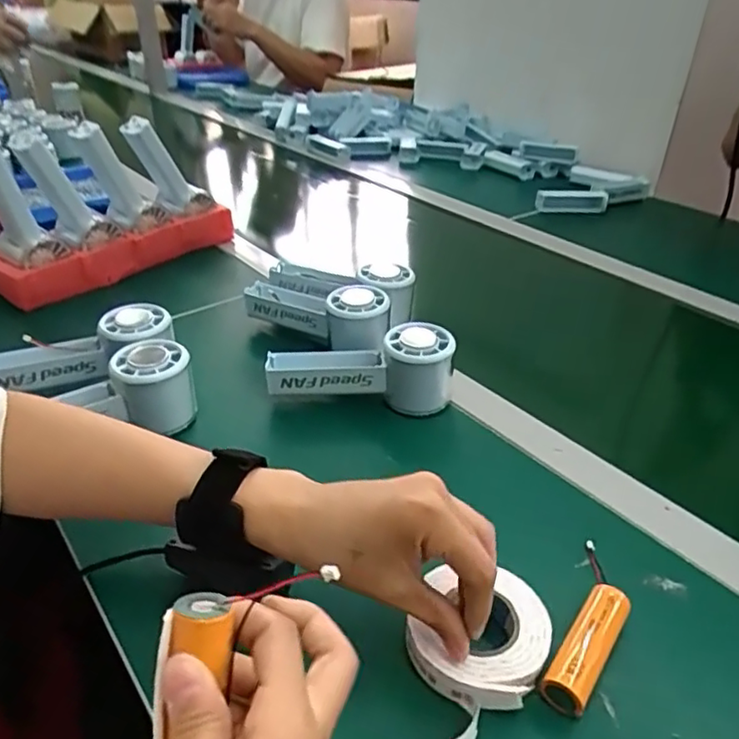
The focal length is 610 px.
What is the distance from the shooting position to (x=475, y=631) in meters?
0.295

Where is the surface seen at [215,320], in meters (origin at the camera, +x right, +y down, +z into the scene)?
(-0.156, -0.050, 0.622)

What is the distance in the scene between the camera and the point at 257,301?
59.3 cm

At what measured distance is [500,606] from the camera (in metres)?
0.336

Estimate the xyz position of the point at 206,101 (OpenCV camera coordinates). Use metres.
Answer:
(-0.415, -0.683, 1.558)

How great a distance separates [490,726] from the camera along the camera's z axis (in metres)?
0.296

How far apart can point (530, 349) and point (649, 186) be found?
32.9cm

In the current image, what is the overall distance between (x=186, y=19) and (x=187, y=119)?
27.2cm

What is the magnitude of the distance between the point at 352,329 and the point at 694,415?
2.395 feet

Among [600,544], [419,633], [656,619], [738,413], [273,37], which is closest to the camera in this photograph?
[419,633]

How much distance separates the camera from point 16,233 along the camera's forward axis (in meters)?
0.627

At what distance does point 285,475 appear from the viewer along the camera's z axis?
0.326 m

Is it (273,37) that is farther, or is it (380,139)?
(273,37)

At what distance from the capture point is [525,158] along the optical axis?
3.535ft

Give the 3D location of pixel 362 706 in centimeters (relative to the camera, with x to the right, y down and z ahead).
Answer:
(-0.4, 19.6, 35.6)

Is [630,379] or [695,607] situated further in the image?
[630,379]

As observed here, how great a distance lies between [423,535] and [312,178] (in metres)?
1.045

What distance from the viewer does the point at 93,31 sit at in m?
2.016

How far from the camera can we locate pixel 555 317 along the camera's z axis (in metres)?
1.002

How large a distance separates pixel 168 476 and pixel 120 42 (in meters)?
1.961

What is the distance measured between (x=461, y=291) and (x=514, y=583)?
0.804 metres

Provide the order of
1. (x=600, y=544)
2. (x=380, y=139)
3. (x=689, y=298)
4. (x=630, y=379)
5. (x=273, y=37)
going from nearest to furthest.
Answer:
(x=600, y=544), (x=689, y=298), (x=630, y=379), (x=380, y=139), (x=273, y=37)

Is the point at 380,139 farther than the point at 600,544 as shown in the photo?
Yes
